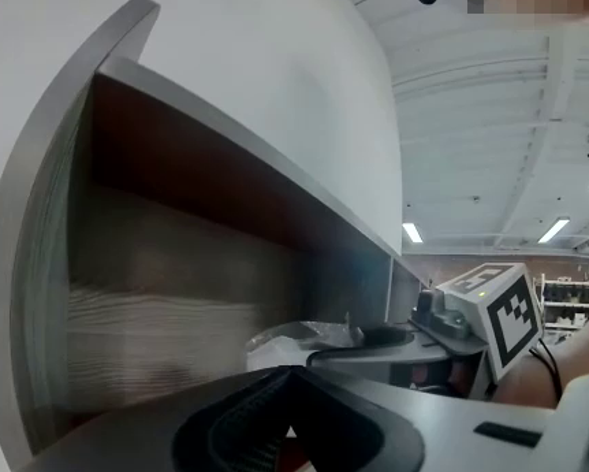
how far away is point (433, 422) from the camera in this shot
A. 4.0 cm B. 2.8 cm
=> A
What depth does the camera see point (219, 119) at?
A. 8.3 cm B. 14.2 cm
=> A
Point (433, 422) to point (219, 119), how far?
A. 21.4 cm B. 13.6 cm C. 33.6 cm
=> B
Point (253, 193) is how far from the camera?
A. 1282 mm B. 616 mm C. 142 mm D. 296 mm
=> C
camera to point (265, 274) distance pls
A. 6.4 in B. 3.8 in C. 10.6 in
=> C
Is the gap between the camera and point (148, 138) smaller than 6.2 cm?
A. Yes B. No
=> B
